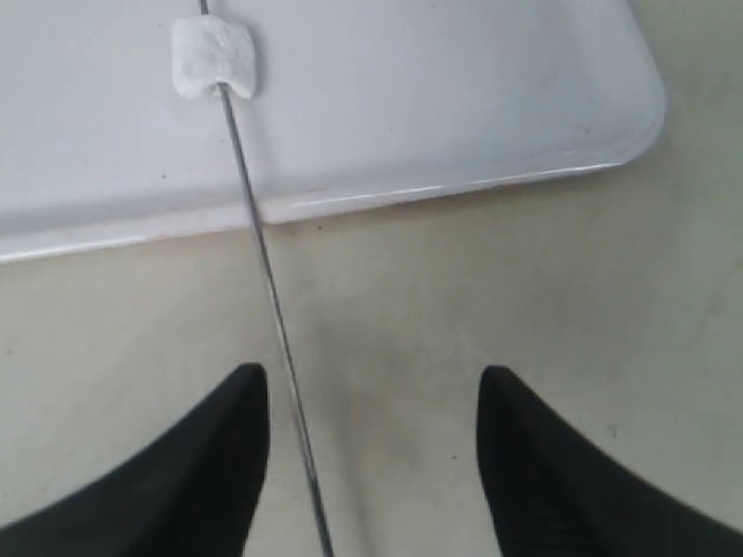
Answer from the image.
What forward distance along the gripper's pointing direction separates the fingertips from the metal skewer at [297, 411]?
[A] 28 millimeters [B] 45 millimeters
A
From the wrist camera, does the metal skewer at [297, 411] show up left or right of the gripper?
[A] right [B] left
B
Along the tool's up/down axis, how far is the metal skewer at [297, 411] from the gripper's pointing line?
[A] up by 22 millimeters [B] down by 22 millimeters
B
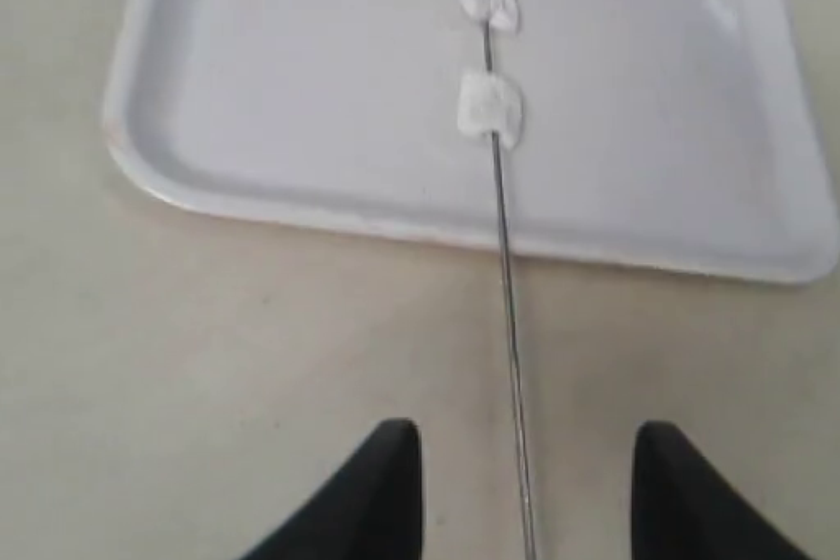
What forward distance along the gripper's pointing direction separates the fingertips from the tray at [297, 45]?
[A] 60 millimeters [B] 177 millimeters [C] 103 millimeters
B
From the wrist camera, does the tray at [297, 45] show up left or right of the gripper?
[A] right [B] left
B
Along the tool's up/down axis, how far is the tray at [297, 45] from the gripper's pointing line?
[A] up by 45 millimeters [B] down by 45 millimeters
A
